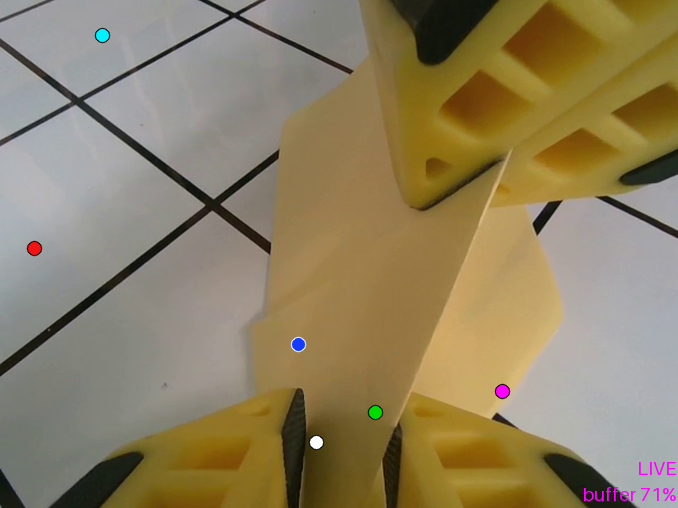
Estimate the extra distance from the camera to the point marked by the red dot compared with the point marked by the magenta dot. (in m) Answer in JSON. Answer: {"value_m": 0.030}
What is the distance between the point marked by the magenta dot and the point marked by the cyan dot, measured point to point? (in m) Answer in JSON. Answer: {"value_m": 0.263}
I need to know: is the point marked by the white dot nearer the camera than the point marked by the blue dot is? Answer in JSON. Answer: {"value": true}
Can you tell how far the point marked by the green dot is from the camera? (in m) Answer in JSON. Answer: {"value_m": 0.086}
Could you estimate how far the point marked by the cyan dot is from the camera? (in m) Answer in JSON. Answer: {"value_m": 0.228}
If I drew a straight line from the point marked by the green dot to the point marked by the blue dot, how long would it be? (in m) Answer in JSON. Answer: {"value_m": 0.044}
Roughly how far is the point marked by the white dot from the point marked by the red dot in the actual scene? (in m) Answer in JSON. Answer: {"value_m": 0.127}
